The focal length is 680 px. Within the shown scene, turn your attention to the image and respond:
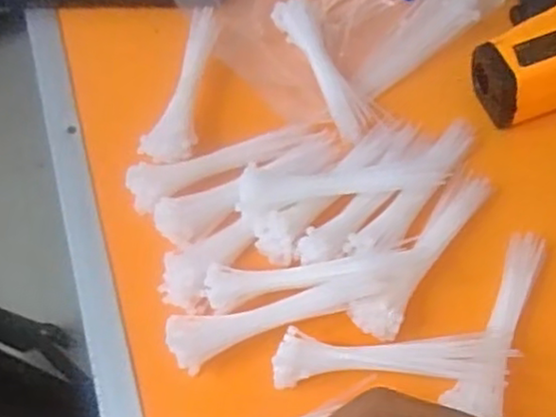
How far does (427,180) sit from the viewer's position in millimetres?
346

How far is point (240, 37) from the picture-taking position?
16.60 inches

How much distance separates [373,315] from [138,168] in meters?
0.145

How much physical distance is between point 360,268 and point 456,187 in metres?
0.069

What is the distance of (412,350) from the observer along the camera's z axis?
290mm

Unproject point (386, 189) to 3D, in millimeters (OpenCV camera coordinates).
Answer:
(56, -9, 346)

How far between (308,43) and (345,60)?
0.022 meters

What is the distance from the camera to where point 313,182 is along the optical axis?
0.349 meters

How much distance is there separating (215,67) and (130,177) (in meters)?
0.084

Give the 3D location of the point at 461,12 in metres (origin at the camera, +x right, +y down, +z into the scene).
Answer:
(0.109, -0.112, 0.405)

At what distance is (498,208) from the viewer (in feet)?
1.094

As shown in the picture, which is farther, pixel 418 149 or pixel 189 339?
pixel 418 149

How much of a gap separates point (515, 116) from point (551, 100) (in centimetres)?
2.0

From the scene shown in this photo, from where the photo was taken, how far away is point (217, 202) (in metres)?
0.361

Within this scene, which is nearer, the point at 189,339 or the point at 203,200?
the point at 189,339

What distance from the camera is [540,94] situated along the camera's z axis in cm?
34.4

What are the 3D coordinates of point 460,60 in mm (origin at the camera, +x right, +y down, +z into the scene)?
(103, -81, 384)

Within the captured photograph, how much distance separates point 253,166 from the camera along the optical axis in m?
0.351

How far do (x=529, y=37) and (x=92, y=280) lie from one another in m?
0.252

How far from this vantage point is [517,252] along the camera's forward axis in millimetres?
309
